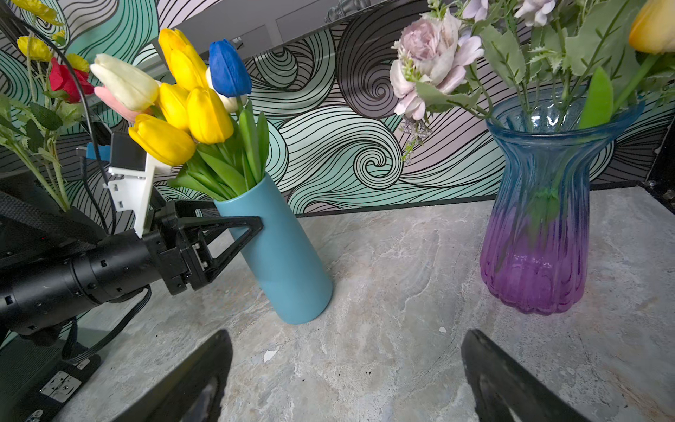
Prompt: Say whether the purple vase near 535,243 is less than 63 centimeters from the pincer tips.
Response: Yes

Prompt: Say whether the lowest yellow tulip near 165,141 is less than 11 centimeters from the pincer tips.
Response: No

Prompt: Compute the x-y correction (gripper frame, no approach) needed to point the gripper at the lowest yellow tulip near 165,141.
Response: 16.1 centimeters to the left, then 4.4 centimeters up

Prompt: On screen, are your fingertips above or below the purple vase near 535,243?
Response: Below

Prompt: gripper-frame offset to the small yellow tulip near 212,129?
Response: 12.6 centimeters to the left, then 5.1 centimeters up, then 16.7 centimeters forward

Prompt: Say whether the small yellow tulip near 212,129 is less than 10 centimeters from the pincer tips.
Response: No

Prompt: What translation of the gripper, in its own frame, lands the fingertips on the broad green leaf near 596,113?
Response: 17.7 centimeters to the right, then 7.0 centimeters up, then 11.6 centimeters forward

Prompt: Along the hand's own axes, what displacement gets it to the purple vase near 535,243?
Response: 20.1 centimeters to the right, then 5.5 centimeters down, then 14.8 centimeters forward

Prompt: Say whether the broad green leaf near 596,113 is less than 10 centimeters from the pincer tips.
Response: No

